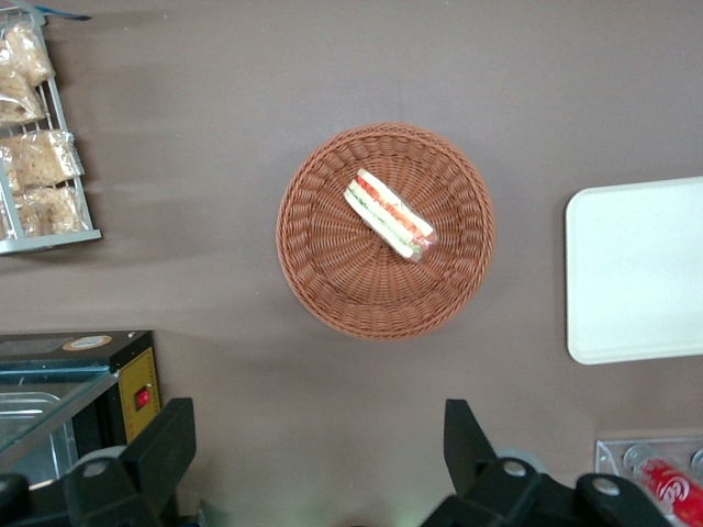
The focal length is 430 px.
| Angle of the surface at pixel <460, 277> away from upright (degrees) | 35 |
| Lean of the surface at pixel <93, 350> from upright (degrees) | 0 |
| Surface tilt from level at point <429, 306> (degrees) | 50 |
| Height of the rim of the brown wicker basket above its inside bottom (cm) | 4.8 |
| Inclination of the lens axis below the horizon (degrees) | 81 |
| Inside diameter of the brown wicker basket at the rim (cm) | 27.5 |
